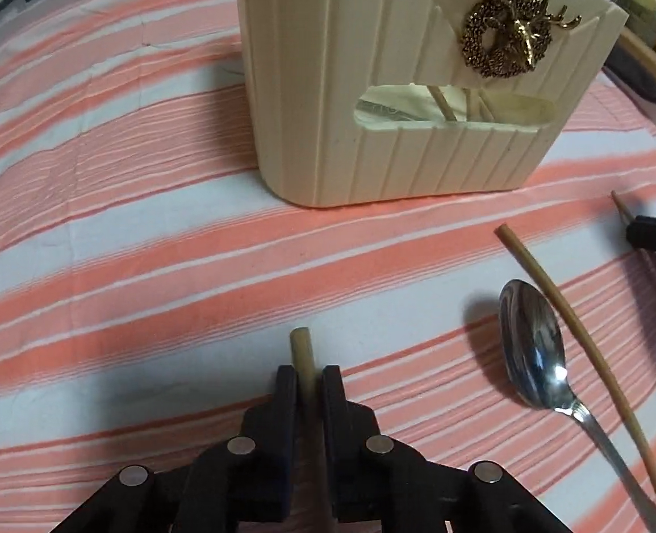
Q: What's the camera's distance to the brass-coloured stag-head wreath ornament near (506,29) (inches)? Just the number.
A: 3.2
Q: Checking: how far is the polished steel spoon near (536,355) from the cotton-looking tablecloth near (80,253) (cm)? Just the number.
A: 20.2
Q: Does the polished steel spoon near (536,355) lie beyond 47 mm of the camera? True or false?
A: True
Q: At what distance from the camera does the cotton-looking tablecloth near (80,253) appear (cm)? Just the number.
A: 13.7
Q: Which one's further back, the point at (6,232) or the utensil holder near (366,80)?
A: point at (6,232)
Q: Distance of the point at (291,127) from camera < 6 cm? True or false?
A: False
